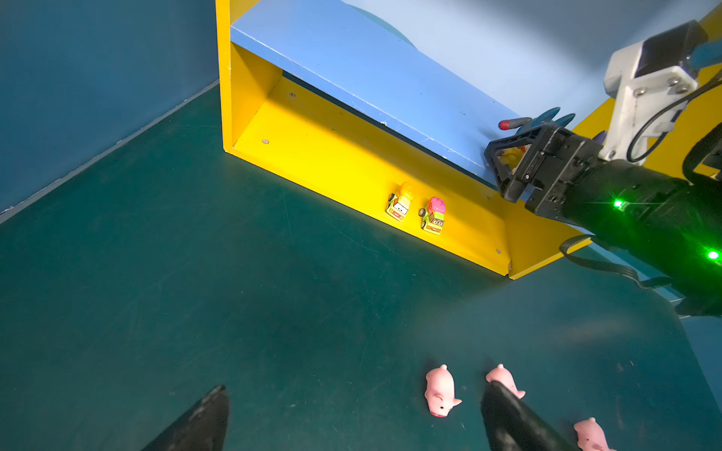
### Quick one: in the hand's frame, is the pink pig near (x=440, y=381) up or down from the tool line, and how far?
Down: 0.167 m

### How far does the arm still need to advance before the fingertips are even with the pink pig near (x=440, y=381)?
0.125 m

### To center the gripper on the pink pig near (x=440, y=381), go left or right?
Right

